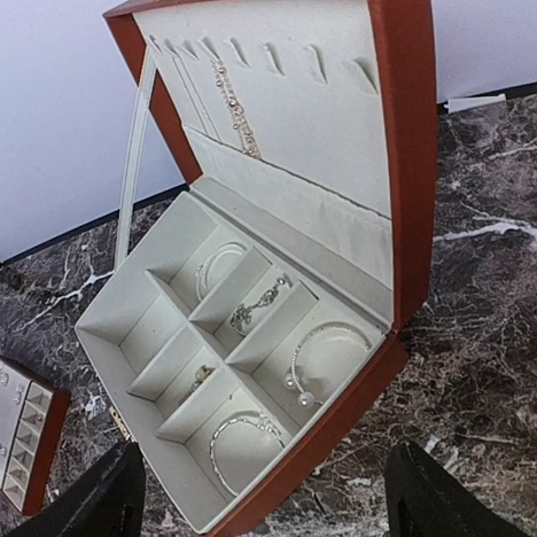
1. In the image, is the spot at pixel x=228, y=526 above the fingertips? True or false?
false
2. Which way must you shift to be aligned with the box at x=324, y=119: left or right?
right
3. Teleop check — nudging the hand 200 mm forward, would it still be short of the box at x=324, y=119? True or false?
false
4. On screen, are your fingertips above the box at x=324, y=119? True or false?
false
